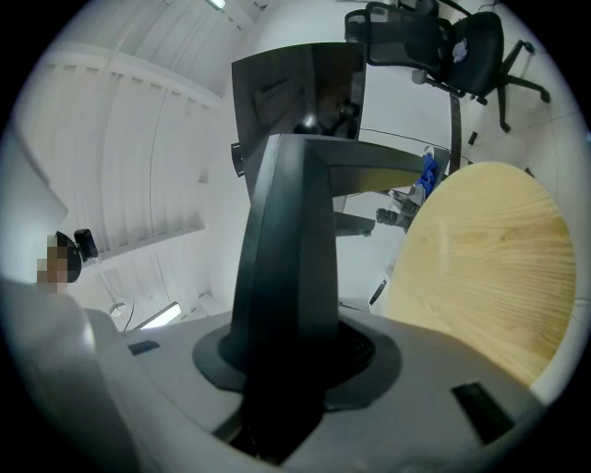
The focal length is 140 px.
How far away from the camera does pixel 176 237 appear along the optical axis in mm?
1337

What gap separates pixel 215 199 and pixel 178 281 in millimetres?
1323

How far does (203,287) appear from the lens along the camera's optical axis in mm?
2061

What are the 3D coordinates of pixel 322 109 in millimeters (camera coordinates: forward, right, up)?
(485, 113, 550)

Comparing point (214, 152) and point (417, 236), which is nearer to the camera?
point (417, 236)

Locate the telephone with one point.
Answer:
[286, 241]

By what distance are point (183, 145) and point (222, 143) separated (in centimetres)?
47.5

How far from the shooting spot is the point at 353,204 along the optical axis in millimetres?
1070

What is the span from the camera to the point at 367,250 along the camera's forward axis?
1117 millimetres

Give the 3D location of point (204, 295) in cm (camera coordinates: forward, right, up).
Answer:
(211.3, -166.7, -109.8)

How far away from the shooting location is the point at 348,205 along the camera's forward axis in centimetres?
108.4

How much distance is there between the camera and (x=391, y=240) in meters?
1.03

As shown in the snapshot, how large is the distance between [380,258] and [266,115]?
130.7 cm

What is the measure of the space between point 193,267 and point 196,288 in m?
0.42

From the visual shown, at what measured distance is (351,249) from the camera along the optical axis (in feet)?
3.82

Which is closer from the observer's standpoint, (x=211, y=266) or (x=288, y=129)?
(x=288, y=129)

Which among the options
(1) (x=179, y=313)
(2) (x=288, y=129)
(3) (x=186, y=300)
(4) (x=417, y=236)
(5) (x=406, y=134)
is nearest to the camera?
(4) (x=417, y=236)

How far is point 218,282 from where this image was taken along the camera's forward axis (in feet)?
6.40
